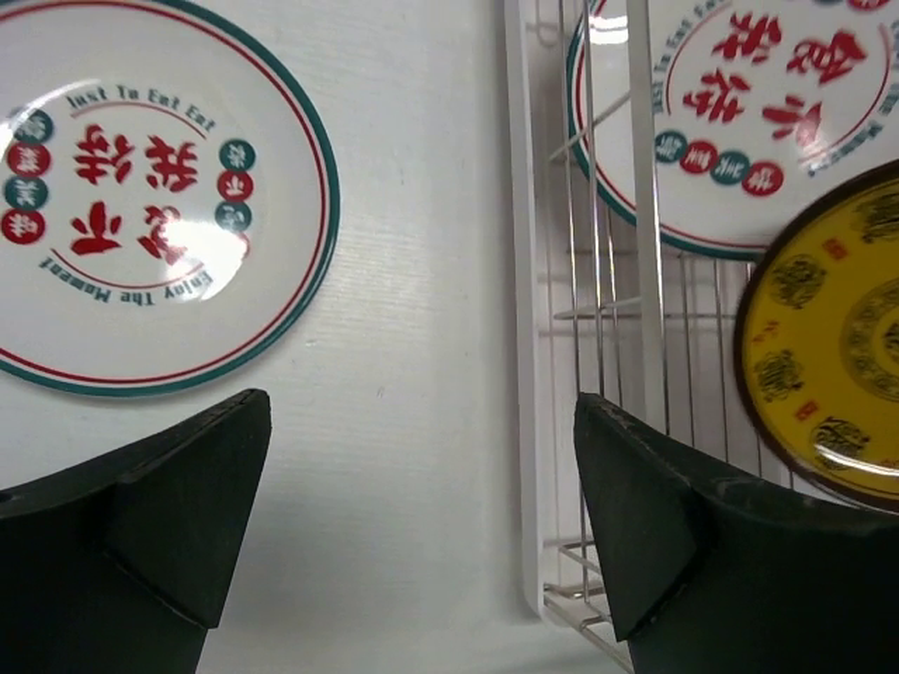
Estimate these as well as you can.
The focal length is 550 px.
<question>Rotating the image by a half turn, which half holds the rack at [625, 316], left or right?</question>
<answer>left</answer>
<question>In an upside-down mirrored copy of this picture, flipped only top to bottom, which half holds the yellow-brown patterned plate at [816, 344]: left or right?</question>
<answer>right</answer>
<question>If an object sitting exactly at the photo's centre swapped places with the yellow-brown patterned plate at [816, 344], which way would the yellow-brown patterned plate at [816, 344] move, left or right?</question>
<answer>left</answer>
